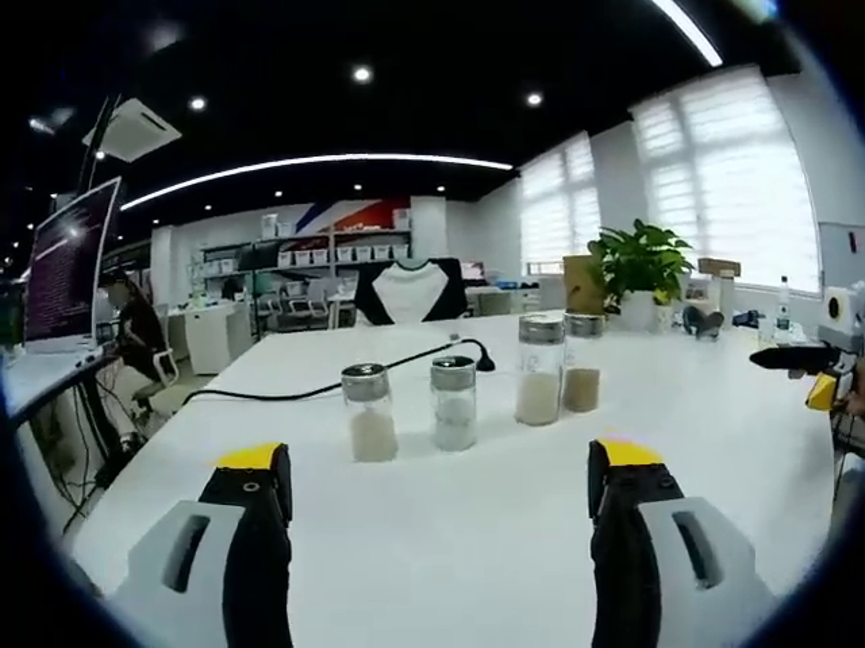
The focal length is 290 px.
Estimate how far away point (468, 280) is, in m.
3.349
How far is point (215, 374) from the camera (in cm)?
242.9
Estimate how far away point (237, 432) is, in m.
0.265
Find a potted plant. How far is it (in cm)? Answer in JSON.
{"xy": [644, 263], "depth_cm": 70.8}
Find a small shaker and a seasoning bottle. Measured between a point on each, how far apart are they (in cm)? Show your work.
Small shaker: at (452, 374), depth ≈ 25.6 cm
Seasoning bottle: at (365, 384), depth ≈ 23.3 cm
Difference across the image ≈ 7.4 cm
Depth difference = 25.6 − 23.3 = 2.3 cm
Straight-line distance = √(difference across the image² + depth difference²) = √(7.4² + 2.3²) = 7.7 cm
